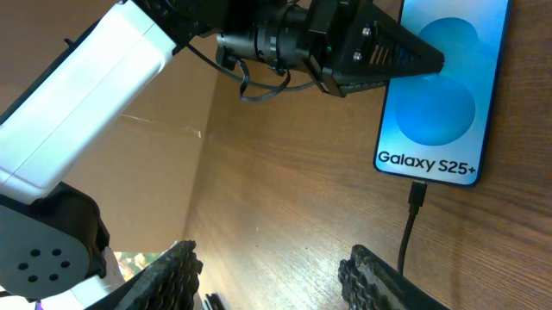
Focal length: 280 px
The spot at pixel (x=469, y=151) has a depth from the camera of 0.20 metres.
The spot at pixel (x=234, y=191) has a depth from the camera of 0.61 metres.
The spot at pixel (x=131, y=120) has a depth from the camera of 0.81 metres.
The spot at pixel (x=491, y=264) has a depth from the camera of 0.19 metres.
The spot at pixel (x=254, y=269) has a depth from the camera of 0.48 metres.
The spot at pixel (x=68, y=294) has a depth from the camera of 0.25 metres.
